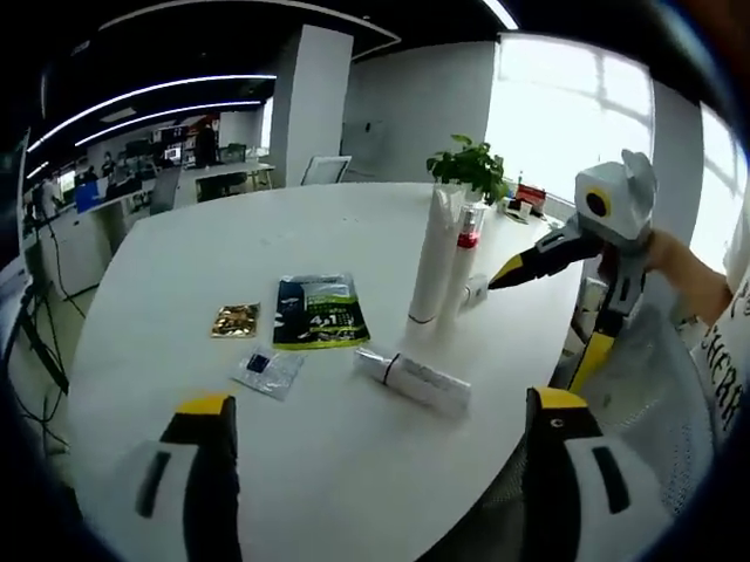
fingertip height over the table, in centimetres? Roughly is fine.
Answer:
11cm
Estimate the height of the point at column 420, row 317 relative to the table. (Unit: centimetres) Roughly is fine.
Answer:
4cm
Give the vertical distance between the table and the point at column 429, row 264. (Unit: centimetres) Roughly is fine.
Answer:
11cm
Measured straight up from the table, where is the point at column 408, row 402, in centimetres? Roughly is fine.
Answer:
0cm
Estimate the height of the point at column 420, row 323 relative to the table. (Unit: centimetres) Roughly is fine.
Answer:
3cm
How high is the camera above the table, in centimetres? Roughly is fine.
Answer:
21cm
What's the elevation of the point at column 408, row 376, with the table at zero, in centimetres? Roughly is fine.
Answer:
3cm
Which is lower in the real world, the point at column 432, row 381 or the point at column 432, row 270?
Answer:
The point at column 432, row 381
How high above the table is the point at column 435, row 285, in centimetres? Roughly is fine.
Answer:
8cm
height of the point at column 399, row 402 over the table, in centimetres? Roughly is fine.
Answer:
0cm
